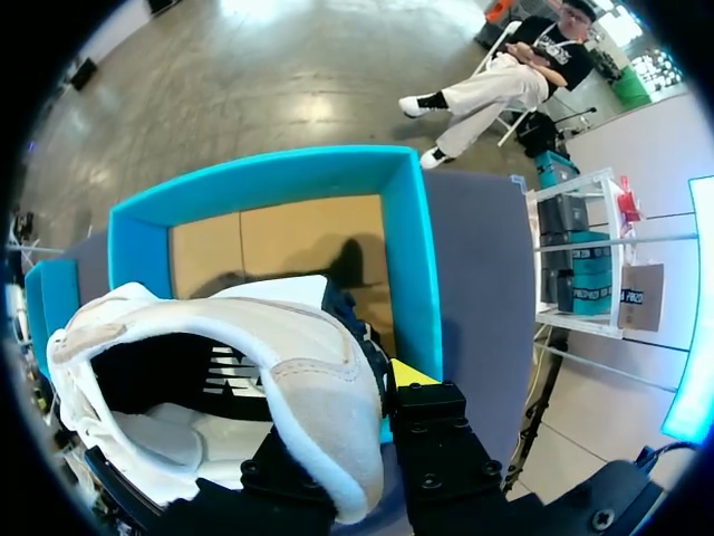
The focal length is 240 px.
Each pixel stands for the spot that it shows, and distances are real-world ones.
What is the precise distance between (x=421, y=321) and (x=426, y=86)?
1.684 metres

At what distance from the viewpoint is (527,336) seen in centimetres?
40.9

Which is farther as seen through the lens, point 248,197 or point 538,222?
point 538,222

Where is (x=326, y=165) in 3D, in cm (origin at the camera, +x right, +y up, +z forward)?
(-4.6, 10.9, 21.5)

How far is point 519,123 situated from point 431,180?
58.28 inches

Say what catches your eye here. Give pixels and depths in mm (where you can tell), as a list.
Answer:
- shoe (267, 346)
- box (415, 257): 236 mm

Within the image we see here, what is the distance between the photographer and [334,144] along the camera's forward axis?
108.9cm

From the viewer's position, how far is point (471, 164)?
123.2cm

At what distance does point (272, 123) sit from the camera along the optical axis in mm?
1024

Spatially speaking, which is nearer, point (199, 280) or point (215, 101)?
point (199, 280)

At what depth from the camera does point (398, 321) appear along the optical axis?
319 millimetres

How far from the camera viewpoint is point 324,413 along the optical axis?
0.197 ft

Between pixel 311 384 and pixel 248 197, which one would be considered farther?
pixel 248 197

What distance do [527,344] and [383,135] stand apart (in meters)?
1.205

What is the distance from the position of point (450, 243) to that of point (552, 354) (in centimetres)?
185.6

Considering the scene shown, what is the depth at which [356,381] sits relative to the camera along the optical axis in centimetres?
7.6

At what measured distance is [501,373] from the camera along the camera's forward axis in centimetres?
39.5

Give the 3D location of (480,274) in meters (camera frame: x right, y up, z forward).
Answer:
(0.188, 0.001, 0.381)
